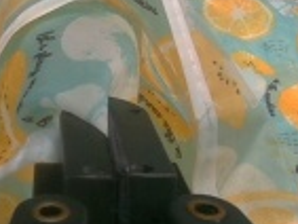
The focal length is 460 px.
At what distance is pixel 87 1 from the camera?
0.16 metres

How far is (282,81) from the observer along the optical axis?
1.061 ft

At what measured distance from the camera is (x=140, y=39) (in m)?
0.15

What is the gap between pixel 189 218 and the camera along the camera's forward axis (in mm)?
71

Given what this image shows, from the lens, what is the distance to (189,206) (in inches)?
2.93

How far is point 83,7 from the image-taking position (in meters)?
0.16
